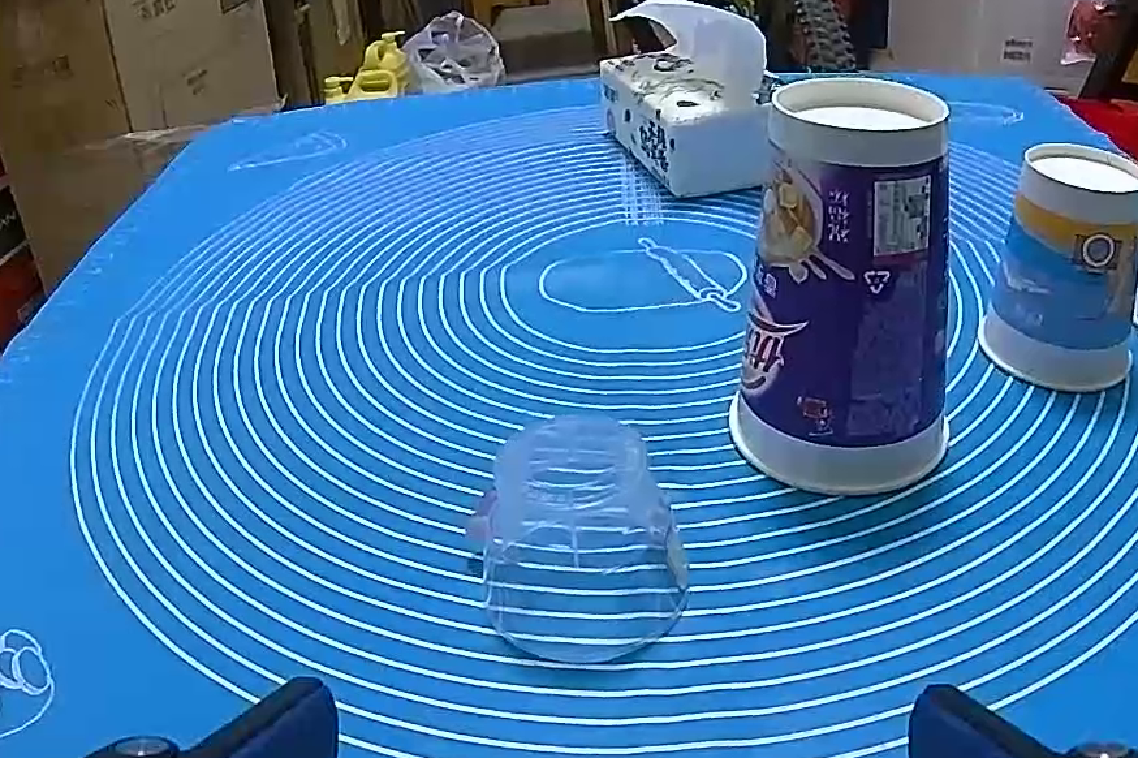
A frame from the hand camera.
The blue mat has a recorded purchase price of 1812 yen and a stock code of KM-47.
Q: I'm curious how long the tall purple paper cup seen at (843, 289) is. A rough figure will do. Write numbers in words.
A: fourteen centimetres
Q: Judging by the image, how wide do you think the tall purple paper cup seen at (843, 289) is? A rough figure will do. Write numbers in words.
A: six centimetres
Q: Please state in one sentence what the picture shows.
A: The picture shows several upside-down cups and a package of tissues on a blue mat with white markings, with two dark gripper fingers at the lower edge.
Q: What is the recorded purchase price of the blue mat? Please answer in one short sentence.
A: The recorded purchase price of the blue mat is 1812 yen.
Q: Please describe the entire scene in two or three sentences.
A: A blue mat printed with white concentric rings covers a work surface, and a clear plastic cup, a tall purple and white paper cup and a smaller blue, yellow and white paper cup stand upside down on it. A white package with a tissue protruding from its top lies towards the back of the mat. Cardboard boxes, a yellow container and a clear plastic bag are visible in the background.
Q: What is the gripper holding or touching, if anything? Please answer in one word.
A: Nothing
